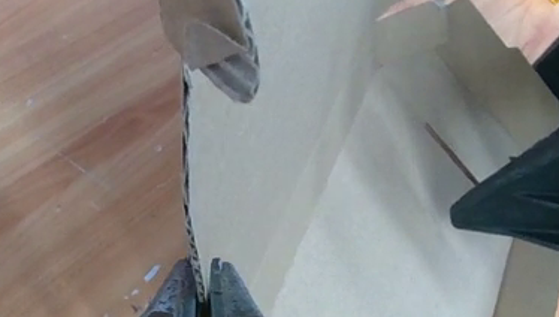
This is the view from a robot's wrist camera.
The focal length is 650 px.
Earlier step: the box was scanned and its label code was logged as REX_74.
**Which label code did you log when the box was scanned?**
REX_74

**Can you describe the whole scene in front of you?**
I'm looking down into an open cardboard box, with one of its walls running up towards me and its torn edge near my gripper's dark fingers. A wood-look surface with a few small pale scraps lies to the left, and a dark, pointed object reaches in from the right.

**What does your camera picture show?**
It shows a close view of an open cardboard box on a wood-look surface, with dark gripper fingers at the bottom edge.

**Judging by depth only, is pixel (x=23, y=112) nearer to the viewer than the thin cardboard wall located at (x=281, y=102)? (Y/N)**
N

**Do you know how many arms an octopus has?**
An octopus has eight arms.

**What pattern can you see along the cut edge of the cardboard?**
The edge shows the wavy ridges of corrugated cardboard.

